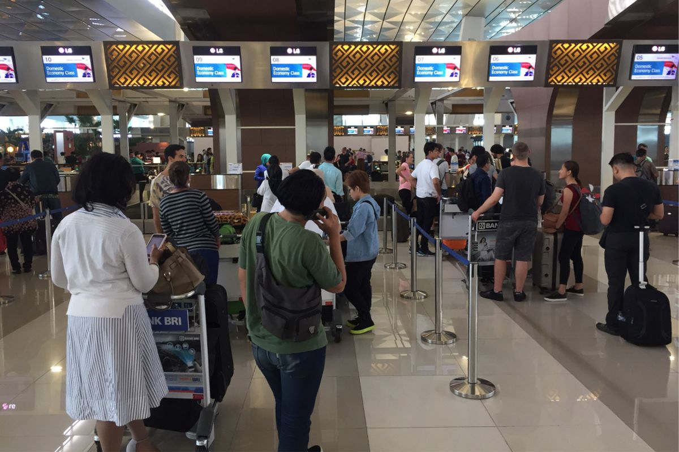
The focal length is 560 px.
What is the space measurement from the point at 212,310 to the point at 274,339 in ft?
2.88

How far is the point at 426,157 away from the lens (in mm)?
9031

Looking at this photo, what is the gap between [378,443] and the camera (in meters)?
3.33

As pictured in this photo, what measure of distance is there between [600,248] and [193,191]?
7.68 m

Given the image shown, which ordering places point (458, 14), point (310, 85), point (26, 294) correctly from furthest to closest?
1. point (458, 14)
2. point (310, 85)
3. point (26, 294)

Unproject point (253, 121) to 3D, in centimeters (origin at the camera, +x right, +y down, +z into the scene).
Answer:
(-217, -263, 1416)

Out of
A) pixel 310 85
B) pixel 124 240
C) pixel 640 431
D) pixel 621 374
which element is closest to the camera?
pixel 124 240

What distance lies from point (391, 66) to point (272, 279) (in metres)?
8.51

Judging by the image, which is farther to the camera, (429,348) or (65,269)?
(429,348)

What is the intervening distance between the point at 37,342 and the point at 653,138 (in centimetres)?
1514

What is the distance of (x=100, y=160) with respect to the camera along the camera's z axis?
2.52 metres

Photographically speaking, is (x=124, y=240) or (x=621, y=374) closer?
(x=124, y=240)

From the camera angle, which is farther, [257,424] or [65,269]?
[257,424]

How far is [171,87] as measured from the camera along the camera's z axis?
1017 centimetres

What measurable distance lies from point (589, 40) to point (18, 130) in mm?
28793

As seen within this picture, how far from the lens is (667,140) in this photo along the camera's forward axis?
1889 centimetres

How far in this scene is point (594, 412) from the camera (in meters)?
3.72

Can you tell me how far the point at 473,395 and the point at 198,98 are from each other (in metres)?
20.1

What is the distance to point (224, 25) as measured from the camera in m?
12.3

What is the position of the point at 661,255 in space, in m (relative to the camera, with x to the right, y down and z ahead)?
(5.15, 0.47, 9.02)

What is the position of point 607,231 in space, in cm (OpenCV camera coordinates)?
(250, 5, 525)

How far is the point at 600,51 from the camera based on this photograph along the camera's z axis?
10.6 m

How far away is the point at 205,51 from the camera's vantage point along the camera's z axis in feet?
33.0
